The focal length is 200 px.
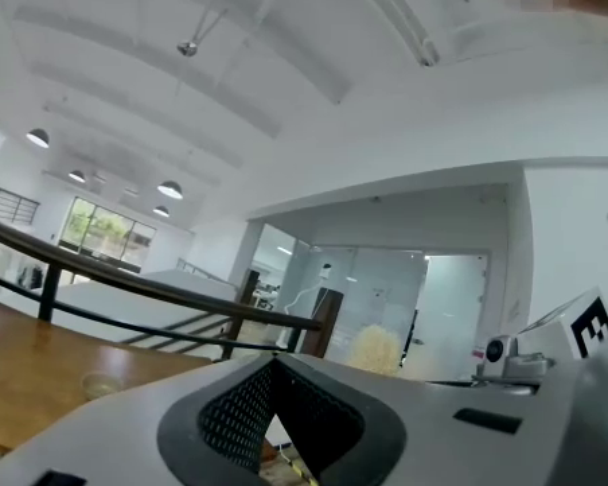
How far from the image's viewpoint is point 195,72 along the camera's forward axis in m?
2.403

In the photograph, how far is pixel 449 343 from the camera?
7.862ft

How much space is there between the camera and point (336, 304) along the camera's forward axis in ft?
5.243

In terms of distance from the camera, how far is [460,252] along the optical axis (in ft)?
8.652

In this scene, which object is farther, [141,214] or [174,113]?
[141,214]

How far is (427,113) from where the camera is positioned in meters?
1.394

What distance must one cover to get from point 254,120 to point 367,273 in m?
3.357

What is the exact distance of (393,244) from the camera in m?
3.316

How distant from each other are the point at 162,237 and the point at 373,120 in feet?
20.743

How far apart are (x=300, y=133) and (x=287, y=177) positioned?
75.4cm

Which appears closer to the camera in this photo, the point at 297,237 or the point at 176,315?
the point at 176,315

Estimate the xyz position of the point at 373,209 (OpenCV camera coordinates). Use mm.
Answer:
(1280, -619, 3721)

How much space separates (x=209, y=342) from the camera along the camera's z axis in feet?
3.118

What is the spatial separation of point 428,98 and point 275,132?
266.1cm

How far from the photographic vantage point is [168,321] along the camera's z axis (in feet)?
6.434

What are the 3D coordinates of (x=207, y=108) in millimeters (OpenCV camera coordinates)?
(-1616, -2419, 2986)

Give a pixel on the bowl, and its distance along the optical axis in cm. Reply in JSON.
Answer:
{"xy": [100, 383], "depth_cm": 31.5}
